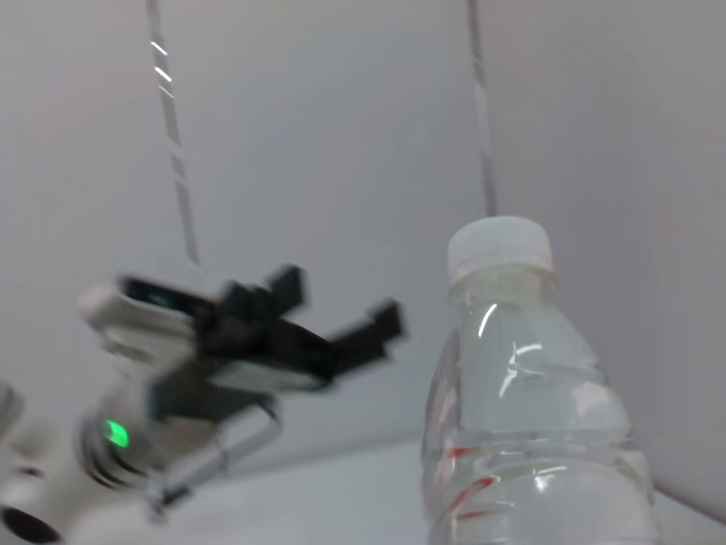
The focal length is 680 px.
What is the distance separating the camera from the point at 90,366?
31.46 inches

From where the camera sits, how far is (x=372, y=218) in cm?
89.8

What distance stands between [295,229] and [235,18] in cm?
26.0

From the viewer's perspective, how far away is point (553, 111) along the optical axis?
2.549 feet

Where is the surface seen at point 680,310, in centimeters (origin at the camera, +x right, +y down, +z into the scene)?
(29.1, 3.5, 65.1)

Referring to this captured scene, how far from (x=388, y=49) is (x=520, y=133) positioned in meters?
0.201

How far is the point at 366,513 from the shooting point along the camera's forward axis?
71.1cm

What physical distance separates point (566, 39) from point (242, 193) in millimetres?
409

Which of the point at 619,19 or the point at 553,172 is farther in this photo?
the point at 553,172

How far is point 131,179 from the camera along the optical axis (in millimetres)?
801

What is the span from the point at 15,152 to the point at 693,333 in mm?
723

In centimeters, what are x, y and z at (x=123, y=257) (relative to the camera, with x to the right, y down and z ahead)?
(-28.8, -1.9, 80.4)

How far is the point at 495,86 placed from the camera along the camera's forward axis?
87.5 centimetres

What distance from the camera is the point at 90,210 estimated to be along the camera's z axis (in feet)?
2.589

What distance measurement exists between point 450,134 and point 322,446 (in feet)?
1.464

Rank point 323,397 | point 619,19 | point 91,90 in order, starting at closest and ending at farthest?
point 619,19 < point 91,90 < point 323,397

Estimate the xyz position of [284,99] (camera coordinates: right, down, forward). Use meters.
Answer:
(-0.107, -0.215, 0.849)

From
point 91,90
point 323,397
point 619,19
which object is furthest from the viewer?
point 323,397

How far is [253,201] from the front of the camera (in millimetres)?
848

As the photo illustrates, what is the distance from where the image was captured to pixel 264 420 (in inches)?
34.48

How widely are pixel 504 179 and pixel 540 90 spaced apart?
0.137 metres

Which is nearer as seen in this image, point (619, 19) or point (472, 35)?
point (619, 19)

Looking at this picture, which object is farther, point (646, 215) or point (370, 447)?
point (370, 447)
